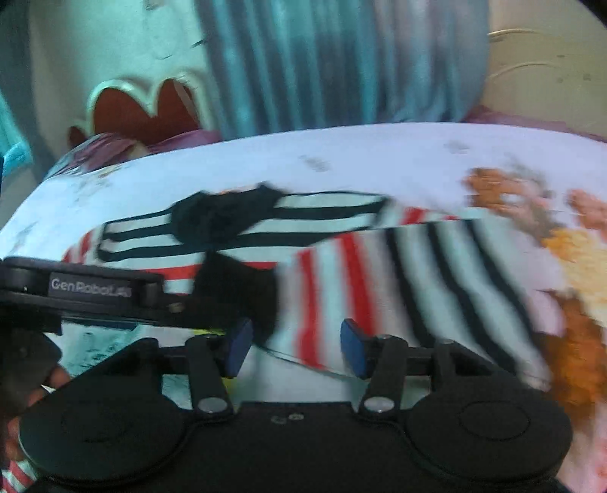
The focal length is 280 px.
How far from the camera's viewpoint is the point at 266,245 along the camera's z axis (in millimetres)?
266

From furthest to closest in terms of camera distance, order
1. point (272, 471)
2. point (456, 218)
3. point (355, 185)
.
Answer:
point (355, 185)
point (456, 218)
point (272, 471)

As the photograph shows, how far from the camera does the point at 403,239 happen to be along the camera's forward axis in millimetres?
229

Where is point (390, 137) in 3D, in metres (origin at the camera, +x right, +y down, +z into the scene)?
(0.153, -0.195, 0.409)

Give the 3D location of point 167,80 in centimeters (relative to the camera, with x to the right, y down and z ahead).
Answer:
(-75.0, -103.6, 127.8)

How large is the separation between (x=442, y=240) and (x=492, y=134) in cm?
33.6

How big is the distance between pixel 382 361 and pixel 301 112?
1.49m

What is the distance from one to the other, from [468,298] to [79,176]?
2.870ft

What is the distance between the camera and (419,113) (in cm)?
116.0

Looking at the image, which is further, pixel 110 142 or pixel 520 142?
pixel 110 142

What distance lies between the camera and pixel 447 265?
20.3 cm

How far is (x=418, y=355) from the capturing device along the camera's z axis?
0.273 ft

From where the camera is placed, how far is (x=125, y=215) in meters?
0.38

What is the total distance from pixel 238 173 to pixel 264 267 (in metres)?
0.21

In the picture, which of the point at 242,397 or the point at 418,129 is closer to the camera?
the point at 242,397

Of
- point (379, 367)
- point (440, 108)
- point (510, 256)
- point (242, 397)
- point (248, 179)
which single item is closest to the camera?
point (379, 367)

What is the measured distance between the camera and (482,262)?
198mm

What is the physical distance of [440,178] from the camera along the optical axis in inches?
12.19

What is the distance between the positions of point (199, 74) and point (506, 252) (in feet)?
5.41

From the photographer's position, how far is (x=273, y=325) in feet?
0.65

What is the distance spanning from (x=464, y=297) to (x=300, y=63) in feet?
4.58

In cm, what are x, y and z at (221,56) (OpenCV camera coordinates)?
(-39.3, -105.6, 116.2)

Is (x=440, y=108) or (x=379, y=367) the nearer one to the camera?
(x=379, y=367)
